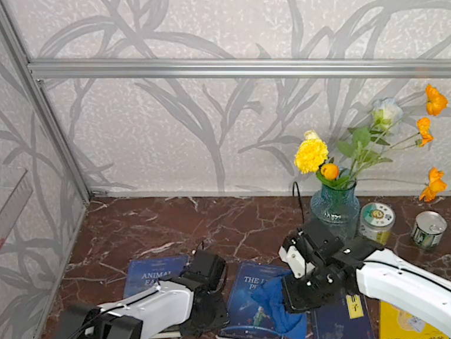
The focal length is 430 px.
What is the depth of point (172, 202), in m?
1.225
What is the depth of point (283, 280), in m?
0.799
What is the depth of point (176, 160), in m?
1.185
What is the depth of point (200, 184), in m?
1.248
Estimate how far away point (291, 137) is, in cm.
111.7
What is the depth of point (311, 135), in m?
0.923
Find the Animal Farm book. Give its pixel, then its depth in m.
(141, 274), 1.055 m
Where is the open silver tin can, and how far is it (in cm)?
(429, 228), 108.8 cm
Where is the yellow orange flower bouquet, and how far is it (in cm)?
(437, 184), 91.8 cm
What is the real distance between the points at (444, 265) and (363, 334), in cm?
30.4
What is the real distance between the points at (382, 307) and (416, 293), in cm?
43.5
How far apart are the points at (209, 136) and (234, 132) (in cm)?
6.7
